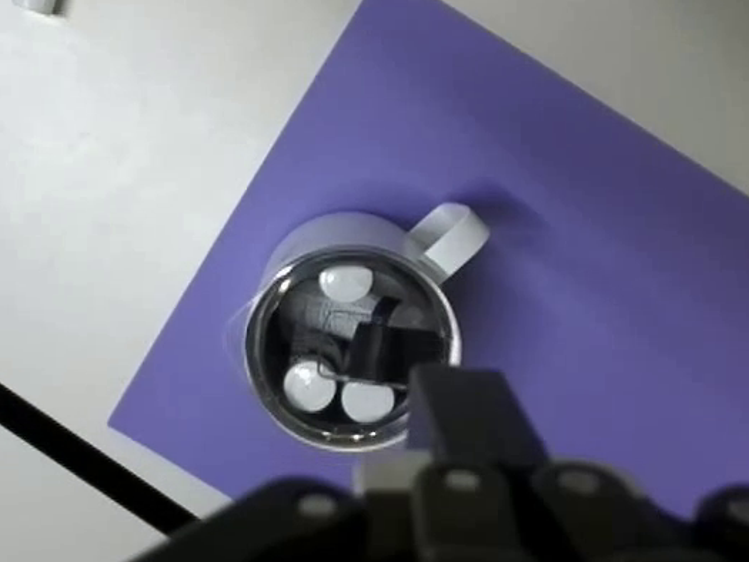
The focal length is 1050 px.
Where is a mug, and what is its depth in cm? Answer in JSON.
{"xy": [348, 320], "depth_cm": 41.8}
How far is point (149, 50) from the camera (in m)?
0.48
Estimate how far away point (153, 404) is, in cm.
52.6
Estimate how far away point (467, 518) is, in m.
0.12
